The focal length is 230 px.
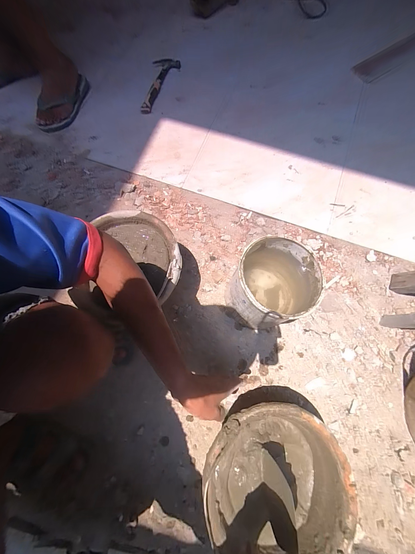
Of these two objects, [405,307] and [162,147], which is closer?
[405,307]

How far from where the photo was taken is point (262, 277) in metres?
0.606

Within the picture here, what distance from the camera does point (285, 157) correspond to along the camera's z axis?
779 millimetres

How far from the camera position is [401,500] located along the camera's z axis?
1.654 ft

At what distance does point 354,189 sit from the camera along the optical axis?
745mm

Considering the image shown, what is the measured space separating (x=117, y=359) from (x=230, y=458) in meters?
0.321

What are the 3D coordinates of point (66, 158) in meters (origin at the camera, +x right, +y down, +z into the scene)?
(-0.483, -0.407, 0.776)

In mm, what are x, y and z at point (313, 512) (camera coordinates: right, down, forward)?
(194, 431, 416)

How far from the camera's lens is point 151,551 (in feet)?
1.558

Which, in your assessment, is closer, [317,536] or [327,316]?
[317,536]

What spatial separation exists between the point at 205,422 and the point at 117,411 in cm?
21.1

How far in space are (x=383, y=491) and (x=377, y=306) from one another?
42.5 centimetres

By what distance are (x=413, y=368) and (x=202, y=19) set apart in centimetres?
147.8

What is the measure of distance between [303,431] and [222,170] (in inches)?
29.75

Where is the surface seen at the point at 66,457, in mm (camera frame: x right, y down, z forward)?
(-306, 391, 492)

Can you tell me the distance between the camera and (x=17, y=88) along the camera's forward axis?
0.796 metres

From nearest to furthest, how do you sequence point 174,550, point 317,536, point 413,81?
point 317,536 < point 174,550 < point 413,81

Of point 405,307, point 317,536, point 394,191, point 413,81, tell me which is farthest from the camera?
point 413,81

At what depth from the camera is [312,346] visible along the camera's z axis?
59.7 cm

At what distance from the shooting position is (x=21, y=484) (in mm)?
477

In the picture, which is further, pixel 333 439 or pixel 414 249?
pixel 414 249

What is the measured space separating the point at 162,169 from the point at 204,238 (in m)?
0.284

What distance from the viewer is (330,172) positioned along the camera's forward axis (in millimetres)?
761
